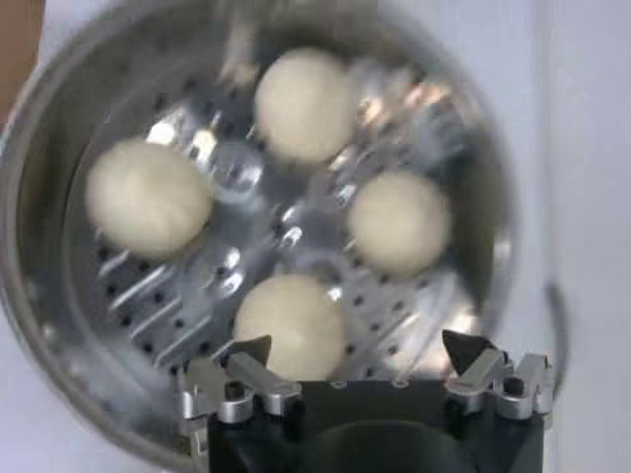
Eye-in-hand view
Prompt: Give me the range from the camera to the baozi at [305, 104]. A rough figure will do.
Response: 0.28 meters

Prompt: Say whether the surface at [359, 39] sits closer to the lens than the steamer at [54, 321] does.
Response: no

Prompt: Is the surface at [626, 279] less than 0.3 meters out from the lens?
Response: no

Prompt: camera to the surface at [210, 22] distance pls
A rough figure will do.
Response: 0.28 meters

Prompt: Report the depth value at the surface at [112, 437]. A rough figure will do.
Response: 0.21 meters

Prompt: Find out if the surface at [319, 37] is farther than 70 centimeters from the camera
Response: no

